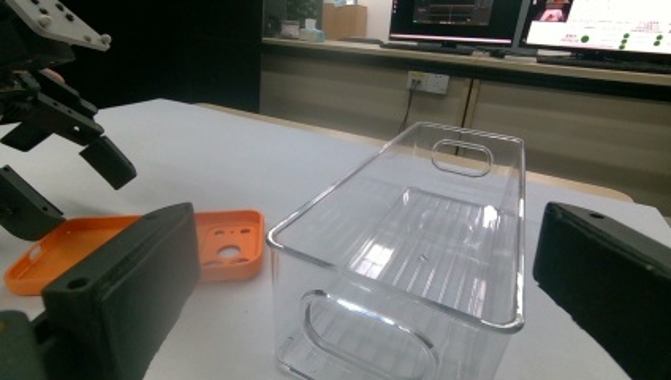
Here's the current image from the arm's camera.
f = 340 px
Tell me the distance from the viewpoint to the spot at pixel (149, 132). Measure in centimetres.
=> 49.0 centimetres, roughly.
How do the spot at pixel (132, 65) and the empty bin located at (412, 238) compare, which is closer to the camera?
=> The empty bin located at (412, 238) sits closer.
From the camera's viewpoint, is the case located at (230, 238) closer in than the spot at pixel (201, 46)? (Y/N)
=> Y
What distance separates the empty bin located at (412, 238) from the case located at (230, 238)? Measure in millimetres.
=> About 146 millimetres, straight-line.
